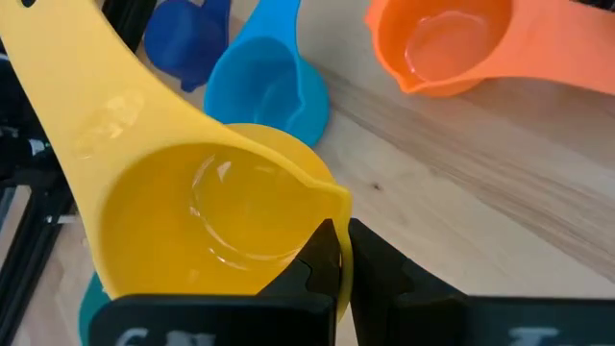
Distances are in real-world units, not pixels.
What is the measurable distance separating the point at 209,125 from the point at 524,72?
14.3 cm

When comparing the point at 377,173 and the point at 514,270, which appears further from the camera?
the point at 377,173

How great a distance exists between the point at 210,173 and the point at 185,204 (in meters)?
0.02

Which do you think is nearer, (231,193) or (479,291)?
(231,193)

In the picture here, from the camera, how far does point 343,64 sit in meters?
0.24

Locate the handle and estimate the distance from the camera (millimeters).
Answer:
[58, 78], 84 millimeters

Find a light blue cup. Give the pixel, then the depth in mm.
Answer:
(269,91), 259 mm

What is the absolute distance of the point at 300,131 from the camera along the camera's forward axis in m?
0.21

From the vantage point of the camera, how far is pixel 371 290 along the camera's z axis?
0.07m

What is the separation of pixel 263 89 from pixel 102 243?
18.6 cm

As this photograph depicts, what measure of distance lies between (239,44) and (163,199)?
14.1cm

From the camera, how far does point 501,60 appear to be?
0.15 meters

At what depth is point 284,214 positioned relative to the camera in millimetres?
130

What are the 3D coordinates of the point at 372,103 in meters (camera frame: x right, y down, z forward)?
(0.044, -0.052, 0.220)

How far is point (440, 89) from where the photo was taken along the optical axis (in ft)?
0.56

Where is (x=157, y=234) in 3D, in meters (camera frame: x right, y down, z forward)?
(-0.058, 0.022, 0.118)

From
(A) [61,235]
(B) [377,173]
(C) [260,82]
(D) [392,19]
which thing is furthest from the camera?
(A) [61,235]

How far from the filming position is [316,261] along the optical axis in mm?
72

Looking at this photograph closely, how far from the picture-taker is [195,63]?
0.924 ft
